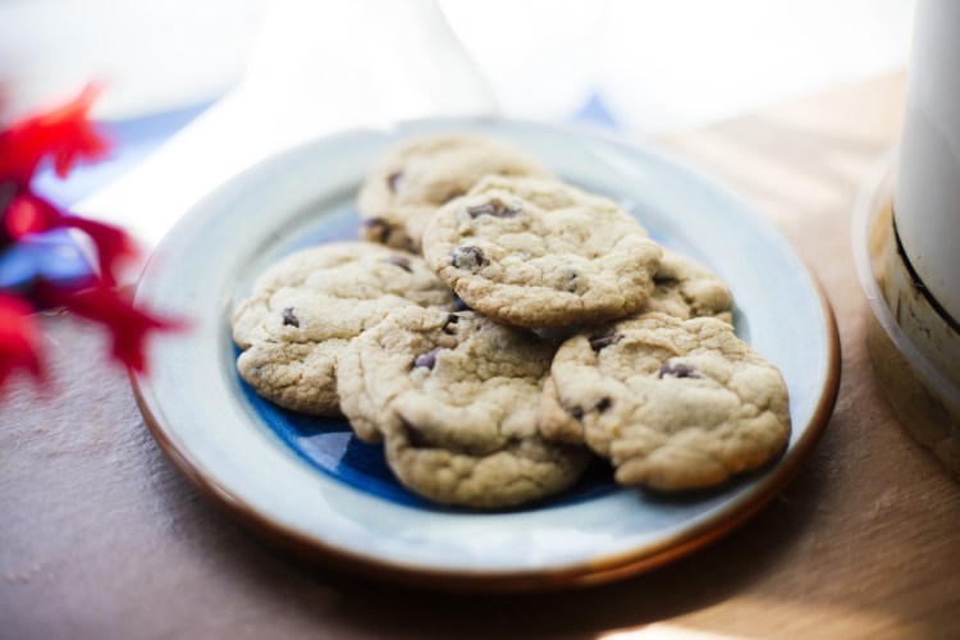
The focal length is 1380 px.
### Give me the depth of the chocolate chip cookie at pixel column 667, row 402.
426 millimeters.

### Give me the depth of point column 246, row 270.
521 millimeters.

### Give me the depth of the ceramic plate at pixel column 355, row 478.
440 millimeters.

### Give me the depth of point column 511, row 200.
487 millimeters.

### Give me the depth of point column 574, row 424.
423 millimeters.

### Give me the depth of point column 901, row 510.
444 millimeters.

